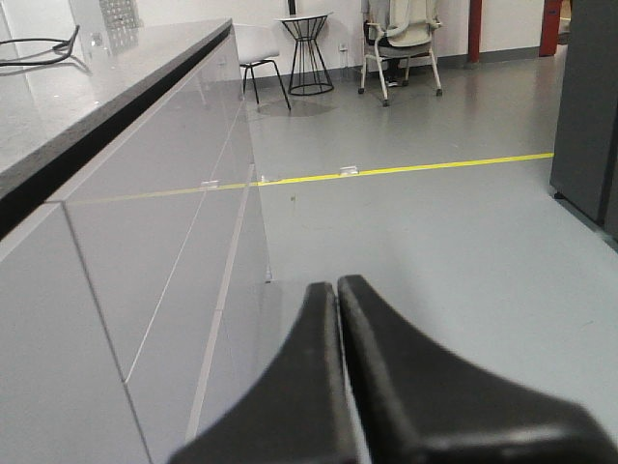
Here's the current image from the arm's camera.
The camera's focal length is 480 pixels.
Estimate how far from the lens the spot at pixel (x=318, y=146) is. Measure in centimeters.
299.7
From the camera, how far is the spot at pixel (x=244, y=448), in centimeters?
5.2
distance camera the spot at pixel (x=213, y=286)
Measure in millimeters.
818
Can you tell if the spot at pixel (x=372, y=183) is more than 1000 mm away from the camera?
Yes.
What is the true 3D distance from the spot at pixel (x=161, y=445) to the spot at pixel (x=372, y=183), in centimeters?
199.1
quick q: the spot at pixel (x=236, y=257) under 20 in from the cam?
No.
